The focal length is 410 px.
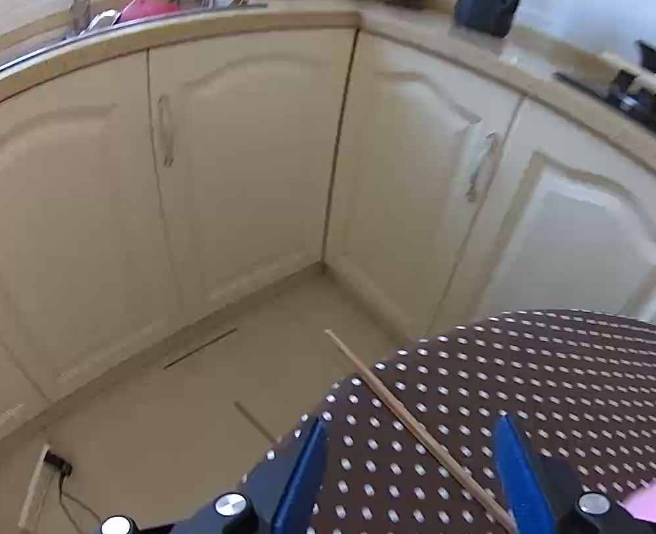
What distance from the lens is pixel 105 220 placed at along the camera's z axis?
0.666 meters

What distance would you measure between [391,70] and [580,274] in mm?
512

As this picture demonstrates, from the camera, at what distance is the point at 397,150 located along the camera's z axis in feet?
2.618

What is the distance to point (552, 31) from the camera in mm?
899

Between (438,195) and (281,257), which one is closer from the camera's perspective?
(438,195)

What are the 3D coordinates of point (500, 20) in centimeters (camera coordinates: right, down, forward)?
(35.7, -58.7, 75.4)

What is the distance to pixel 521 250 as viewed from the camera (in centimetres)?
63.7

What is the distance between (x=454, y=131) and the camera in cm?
66.4

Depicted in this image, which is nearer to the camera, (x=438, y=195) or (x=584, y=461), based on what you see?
(x=584, y=461)

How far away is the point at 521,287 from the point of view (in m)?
0.661

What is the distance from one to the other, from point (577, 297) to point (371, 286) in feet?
1.847

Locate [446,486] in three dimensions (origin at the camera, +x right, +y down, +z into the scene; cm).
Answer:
(5.3, 10.3, 16.5)

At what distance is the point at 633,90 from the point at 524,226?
373 mm

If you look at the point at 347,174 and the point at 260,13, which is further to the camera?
the point at 347,174

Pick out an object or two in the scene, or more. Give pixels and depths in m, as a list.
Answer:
- bench (538, 383): 0.211 m
- stray chopstick (406, 416): 0.187 m

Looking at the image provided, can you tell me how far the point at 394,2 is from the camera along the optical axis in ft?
3.195

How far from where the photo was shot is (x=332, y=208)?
1.057 metres
